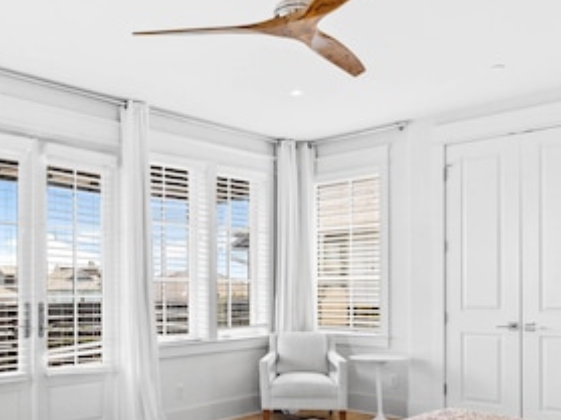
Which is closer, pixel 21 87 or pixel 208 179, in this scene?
pixel 21 87

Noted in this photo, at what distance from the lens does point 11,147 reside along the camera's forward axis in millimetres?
4325

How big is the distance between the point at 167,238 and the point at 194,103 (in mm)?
1150

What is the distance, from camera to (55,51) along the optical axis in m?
3.93

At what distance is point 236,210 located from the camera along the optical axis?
20.0 feet

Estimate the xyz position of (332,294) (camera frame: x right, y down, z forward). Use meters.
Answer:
(0.49, 0.86, 6.31)

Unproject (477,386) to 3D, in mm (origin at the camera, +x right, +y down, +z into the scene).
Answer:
(1580, 1462, 5230)

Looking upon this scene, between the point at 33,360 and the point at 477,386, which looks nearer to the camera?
the point at 33,360

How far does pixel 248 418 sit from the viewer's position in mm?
5685

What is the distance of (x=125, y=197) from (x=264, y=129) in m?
1.71

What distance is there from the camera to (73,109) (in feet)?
15.3

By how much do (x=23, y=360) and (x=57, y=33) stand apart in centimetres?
222

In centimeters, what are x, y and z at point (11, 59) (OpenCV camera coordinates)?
(-175, -97, 404)

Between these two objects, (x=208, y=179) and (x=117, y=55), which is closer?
(x=117, y=55)

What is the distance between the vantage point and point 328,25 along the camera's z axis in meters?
3.77

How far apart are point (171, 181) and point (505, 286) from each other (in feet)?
9.40

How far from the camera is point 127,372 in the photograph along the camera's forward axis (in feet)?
15.2

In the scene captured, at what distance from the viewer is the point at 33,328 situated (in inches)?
168

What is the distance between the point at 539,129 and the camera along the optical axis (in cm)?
519

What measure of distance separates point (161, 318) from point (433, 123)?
9.39ft

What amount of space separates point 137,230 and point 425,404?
2895mm
